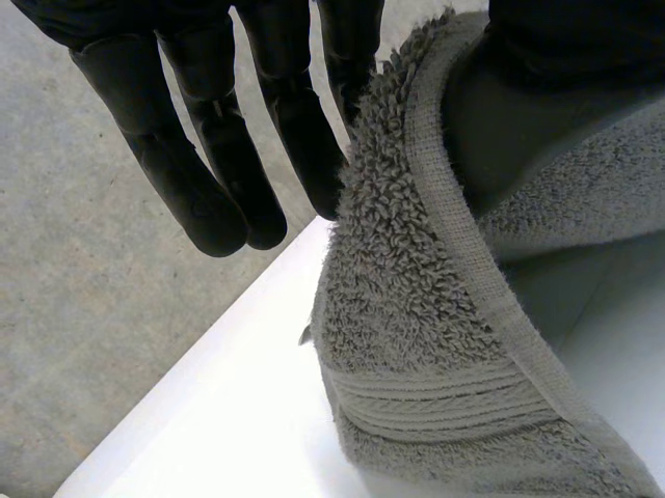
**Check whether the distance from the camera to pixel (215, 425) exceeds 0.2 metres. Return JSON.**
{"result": true}

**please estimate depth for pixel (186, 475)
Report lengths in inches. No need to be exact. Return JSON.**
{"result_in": 15}

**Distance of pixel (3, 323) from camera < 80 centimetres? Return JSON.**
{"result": true}

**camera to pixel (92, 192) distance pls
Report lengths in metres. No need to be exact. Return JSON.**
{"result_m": 0.58}

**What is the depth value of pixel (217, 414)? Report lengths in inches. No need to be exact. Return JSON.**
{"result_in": 17}

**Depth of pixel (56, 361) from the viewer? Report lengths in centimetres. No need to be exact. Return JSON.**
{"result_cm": 57}

